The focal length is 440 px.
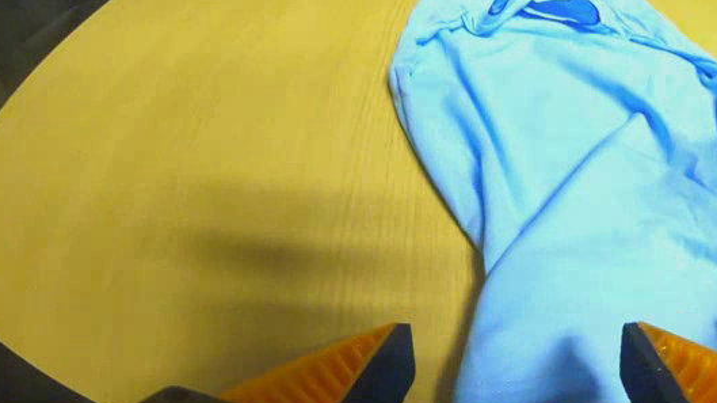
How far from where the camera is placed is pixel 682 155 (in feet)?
0.688

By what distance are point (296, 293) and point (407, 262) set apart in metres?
0.058

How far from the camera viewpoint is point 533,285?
0.596ft

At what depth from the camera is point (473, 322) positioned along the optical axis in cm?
17.8

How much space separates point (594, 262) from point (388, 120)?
0.157m

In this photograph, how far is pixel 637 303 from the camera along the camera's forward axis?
0.166 metres

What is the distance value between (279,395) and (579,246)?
0.157 m

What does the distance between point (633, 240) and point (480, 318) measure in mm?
90

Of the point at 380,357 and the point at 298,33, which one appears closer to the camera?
the point at 380,357

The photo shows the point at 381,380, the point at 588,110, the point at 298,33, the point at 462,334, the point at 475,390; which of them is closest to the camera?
the point at 381,380

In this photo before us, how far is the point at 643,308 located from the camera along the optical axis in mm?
164

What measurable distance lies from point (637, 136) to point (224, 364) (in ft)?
0.900

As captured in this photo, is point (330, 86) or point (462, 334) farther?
point (330, 86)

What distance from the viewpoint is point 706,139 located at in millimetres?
216

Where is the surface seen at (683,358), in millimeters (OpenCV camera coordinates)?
(85, 57, 94)

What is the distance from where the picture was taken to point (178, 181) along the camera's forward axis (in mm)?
266

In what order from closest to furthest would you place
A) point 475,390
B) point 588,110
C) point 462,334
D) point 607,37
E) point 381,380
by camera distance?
point 381,380
point 475,390
point 462,334
point 588,110
point 607,37

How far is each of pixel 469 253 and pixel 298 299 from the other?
0.087 m

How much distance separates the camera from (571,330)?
0.166 m

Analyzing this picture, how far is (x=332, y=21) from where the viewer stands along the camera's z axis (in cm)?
36.8

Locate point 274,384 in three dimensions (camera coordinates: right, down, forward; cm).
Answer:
(-2.8, 5.5, 10.8)

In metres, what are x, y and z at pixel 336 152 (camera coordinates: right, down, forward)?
(-0.013, -0.032, 0.261)

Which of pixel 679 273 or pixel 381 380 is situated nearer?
pixel 381 380
